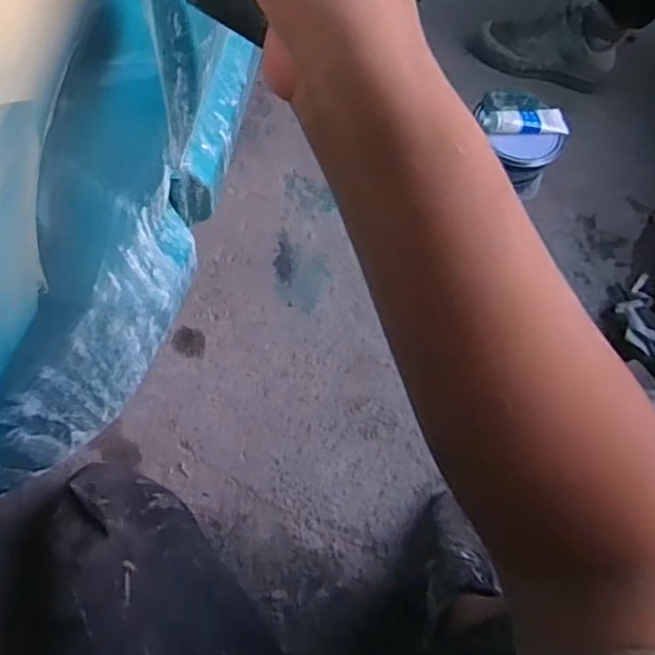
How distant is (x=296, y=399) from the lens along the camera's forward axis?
100.6 centimetres

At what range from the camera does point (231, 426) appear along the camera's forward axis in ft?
3.181

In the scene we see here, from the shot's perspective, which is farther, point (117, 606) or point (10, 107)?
point (117, 606)

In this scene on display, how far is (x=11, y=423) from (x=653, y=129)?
1.492m

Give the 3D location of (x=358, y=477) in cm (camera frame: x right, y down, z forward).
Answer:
(3.6, 23.4, 98.2)

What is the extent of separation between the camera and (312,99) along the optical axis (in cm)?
22.0

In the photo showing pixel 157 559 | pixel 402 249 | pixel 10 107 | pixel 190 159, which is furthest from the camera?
pixel 157 559

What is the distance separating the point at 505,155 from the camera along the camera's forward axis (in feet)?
3.555

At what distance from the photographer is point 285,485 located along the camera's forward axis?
0.952 metres

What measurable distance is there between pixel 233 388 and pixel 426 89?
0.827 metres

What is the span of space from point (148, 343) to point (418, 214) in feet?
1.339

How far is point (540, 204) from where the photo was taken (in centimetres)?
125.1

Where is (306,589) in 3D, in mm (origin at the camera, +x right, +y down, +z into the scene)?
(-43, 378, 899)

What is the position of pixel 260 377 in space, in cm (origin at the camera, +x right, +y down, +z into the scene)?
(-12.4, 8.3, 100.8)

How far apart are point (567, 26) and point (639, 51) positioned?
0.820 meters

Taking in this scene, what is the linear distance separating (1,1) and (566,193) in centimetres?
122.5

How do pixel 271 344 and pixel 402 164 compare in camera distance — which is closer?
pixel 402 164

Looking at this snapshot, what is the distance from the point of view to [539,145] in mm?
1080

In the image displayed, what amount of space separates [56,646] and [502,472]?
1.785ft

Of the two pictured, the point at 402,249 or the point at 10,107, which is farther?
the point at 402,249

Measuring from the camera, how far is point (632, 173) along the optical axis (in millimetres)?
1322

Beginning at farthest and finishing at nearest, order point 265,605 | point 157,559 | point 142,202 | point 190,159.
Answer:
point 265,605
point 157,559
point 190,159
point 142,202

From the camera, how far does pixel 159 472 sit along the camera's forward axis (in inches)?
36.43
